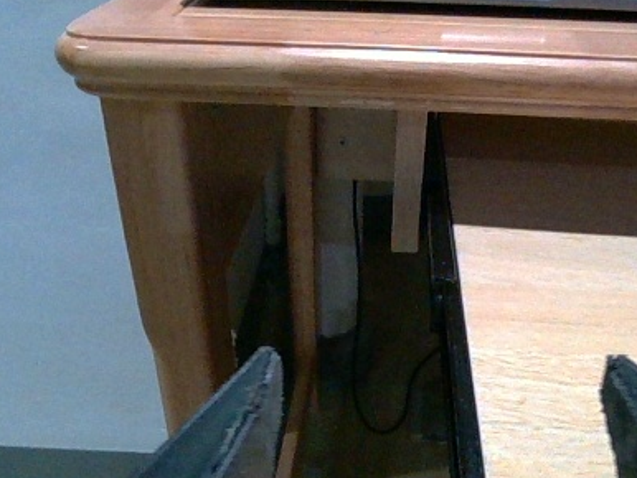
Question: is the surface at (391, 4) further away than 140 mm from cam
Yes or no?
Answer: Yes

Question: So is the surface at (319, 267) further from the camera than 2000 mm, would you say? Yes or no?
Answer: No

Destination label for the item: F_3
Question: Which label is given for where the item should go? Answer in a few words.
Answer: F_3

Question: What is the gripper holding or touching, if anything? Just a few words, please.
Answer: Nothing

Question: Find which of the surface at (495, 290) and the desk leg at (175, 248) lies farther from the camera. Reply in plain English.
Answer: Between the surface at (495, 290) and the desk leg at (175, 248), the one lying at greater depth is the desk leg at (175, 248).

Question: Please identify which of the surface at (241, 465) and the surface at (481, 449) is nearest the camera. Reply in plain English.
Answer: In this photo, of the surface at (241, 465) and the surface at (481, 449), the one closer to the camera is the surface at (241, 465).

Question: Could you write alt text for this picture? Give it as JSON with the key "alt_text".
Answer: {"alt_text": "A wooden piece of furniture with a rounded top edge, with a dark cable hanging in the shadowy space beneath it and a pale blue wall to the left."}

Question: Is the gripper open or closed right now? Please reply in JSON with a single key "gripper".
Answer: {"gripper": "open"}

